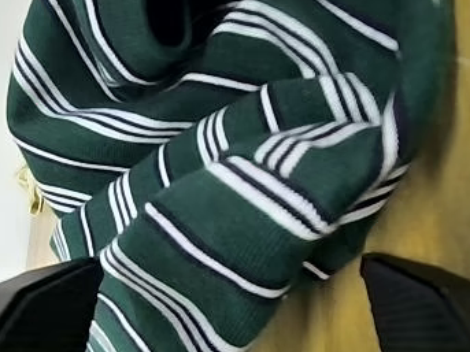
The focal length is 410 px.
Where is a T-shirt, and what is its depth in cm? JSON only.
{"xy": [228, 136], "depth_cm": 11.2}
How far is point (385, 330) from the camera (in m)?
0.088
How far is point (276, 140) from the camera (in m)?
0.098
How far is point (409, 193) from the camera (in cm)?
11.2
